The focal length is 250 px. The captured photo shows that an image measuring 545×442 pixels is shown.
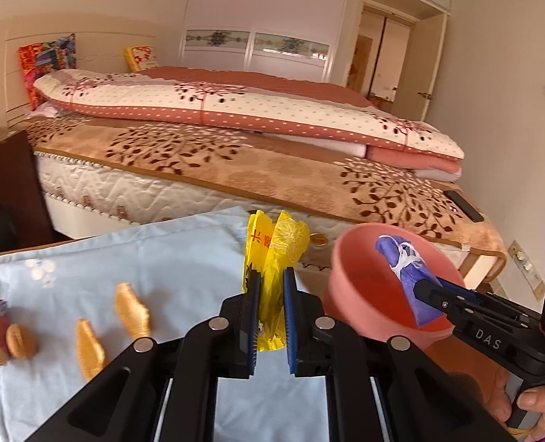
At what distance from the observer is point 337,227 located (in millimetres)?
527

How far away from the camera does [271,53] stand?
214.5 cm

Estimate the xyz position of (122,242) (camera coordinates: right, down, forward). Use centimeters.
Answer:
(-19.2, 2.9, 27.4)

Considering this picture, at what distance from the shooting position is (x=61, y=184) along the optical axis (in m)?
0.57

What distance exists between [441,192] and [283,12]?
2.44 m

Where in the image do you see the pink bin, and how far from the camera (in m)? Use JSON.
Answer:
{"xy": [354, 293], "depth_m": 0.246}

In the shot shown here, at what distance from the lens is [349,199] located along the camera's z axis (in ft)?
1.65

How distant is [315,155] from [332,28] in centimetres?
225.9

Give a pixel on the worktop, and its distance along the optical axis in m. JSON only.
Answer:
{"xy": [174, 265], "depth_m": 0.279}

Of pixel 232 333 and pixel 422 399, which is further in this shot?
pixel 232 333

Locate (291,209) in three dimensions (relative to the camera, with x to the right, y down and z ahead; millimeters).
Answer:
(39, -25, 517)

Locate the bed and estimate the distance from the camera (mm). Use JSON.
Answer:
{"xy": [230, 158], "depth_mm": 546}

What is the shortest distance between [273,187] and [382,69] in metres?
3.41

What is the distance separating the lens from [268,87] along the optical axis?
1.14 meters

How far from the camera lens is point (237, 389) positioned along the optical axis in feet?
0.59

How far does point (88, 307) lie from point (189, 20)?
305.5 centimetres

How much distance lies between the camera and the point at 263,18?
75.63 inches

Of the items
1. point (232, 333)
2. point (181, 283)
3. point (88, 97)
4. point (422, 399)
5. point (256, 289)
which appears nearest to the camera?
point (422, 399)

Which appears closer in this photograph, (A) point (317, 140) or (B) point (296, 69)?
(A) point (317, 140)

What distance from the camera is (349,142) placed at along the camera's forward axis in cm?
66.2
